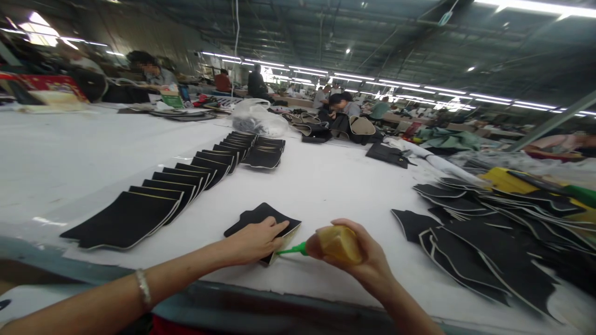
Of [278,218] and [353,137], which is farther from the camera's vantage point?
[353,137]

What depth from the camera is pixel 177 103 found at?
1.20 metres

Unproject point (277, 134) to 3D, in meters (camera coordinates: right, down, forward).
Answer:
(-0.112, -0.283, 0.882)

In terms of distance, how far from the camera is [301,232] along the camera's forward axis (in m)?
0.33

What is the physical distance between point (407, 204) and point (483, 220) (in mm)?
186

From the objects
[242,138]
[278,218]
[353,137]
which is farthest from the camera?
[353,137]

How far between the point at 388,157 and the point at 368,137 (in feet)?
0.82

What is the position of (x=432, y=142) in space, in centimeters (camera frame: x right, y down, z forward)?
(100.2, -26.0, 106.0)

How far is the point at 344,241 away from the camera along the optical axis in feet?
0.65

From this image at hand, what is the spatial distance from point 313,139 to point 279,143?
0.26 m

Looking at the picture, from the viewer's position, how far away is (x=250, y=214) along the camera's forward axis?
12.78 inches

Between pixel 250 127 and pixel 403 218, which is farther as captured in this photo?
pixel 250 127

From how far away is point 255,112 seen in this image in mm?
808

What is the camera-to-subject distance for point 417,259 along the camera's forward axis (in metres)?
0.31

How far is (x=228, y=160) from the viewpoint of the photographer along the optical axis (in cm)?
48.4

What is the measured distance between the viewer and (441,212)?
0.45 metres

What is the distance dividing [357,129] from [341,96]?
106.1 centimetres

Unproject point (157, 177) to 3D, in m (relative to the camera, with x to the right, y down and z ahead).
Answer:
(-0.351, 0.027, 0.369)

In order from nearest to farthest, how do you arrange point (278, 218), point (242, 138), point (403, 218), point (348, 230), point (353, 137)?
1. point (348, 230)
2. point (278, 218)
3. point (403, 218)
4. point (242, 138)
5. point (353, 137)

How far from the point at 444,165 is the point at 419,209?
0.60 m

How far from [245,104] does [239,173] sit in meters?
0.57

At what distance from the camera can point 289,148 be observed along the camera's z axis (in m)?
0.74

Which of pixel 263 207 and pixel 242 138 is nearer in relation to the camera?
pixel 263 207
